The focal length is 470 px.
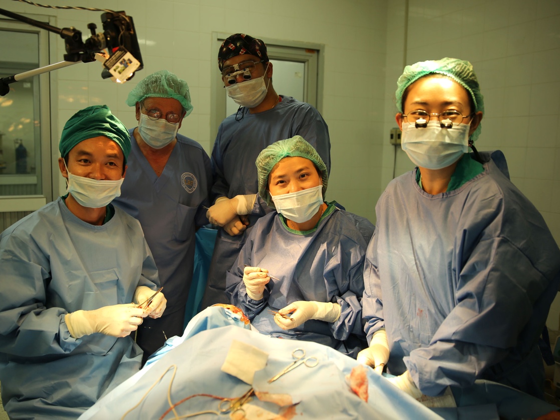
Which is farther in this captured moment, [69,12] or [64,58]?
[69,12]

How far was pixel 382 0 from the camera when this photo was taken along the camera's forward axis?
4.70 meters

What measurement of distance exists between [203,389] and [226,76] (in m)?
1.55

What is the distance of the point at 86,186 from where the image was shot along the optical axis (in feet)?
5.41

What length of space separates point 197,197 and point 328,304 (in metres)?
0.92

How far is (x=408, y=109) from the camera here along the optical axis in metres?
1.55

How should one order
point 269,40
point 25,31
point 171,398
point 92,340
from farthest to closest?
point 269,40
point 25,31
point 92,340
point 171,398

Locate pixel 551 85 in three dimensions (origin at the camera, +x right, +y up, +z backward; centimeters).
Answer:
(181, 84, -333)

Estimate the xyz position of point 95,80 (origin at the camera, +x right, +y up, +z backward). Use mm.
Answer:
(-1438, 1006, -3585)

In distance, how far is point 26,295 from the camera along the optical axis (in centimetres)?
151

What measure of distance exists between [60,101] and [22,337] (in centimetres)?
255

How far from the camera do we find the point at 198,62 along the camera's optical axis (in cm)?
395

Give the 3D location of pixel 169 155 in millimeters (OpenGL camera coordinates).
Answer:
(-547, 267, -2300)

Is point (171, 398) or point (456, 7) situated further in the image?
point (456, 7)

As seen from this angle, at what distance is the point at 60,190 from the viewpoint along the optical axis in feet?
12.0

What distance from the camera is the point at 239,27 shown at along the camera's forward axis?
4102 millimetres

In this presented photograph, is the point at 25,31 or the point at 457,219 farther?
the point at 25,31

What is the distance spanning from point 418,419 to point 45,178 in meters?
3.33

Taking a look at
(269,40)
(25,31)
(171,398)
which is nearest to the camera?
(171,398)

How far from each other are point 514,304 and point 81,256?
139cm

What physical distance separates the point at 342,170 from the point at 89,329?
3562 mm

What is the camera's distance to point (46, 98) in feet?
11.5

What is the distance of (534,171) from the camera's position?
11.4 feet
